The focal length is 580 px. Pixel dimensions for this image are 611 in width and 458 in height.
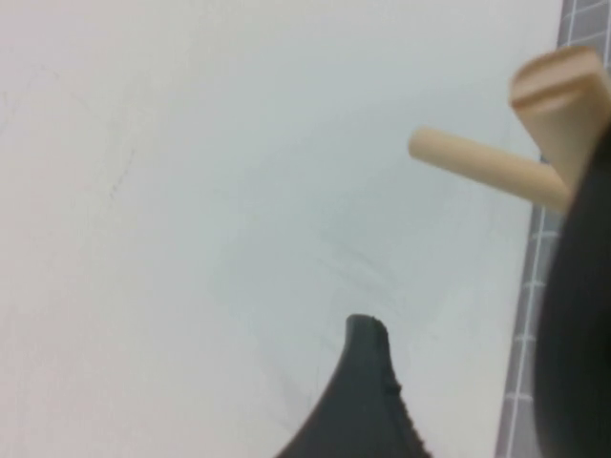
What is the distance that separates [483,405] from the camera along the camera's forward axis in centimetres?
44.1

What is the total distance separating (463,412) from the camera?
42.7 cm

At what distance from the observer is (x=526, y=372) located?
45.7 cm

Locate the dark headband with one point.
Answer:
[579, 323]

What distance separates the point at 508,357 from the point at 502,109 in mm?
219

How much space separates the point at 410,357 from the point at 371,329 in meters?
0.311

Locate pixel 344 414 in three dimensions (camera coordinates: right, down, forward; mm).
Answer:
(5, 25, 80)

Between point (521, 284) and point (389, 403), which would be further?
point (521, 284)

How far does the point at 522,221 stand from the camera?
51.7 cm

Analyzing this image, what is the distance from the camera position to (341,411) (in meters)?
0.081

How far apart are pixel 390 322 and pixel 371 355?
310mm

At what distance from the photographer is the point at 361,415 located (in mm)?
80

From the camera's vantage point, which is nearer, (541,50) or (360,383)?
(360,383)

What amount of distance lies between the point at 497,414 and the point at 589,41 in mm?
373

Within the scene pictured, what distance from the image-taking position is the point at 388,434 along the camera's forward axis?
75 millimetres

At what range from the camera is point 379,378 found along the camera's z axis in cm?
9.0

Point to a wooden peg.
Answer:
(481, 165)

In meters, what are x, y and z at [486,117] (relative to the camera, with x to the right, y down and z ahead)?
(0.156, -0.102, 0.509)

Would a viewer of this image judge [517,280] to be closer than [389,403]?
No
